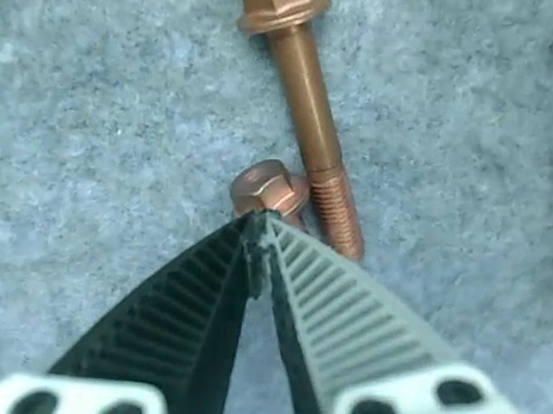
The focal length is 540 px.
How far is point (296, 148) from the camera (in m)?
0.134
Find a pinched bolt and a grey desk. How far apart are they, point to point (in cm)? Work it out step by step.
Pinched bolt: at (269, 187), depth ≈ 12.4 cm
Grey desk: at (78, 102), depth ≈ 12.9 cm
Gap in the image plane ≈ 5.0 cm
Depth gap = 12.9 - 12.4 = 0.5 cm
Straight-line distance = √(gap in the image plane² + depth gap²) = √(5.0² + 0.5²) = 5.0 cm
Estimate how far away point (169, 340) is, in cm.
9.2
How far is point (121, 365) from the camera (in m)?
0.085
